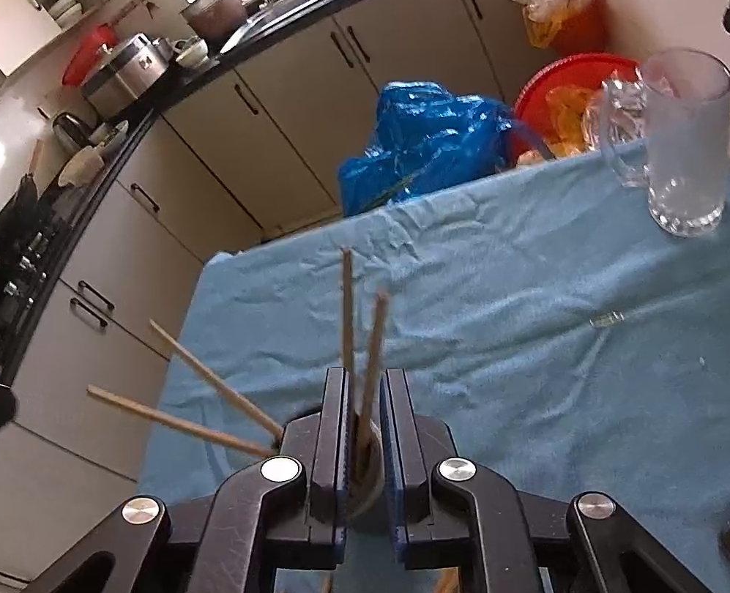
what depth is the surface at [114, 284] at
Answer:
114.5 cm or so.
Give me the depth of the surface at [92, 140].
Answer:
143.2 cm from the camera.
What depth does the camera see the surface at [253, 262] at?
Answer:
Estimated at 60.9 cm.
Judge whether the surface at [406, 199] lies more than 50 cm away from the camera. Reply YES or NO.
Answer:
YES
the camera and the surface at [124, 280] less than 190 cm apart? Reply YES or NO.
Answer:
YES
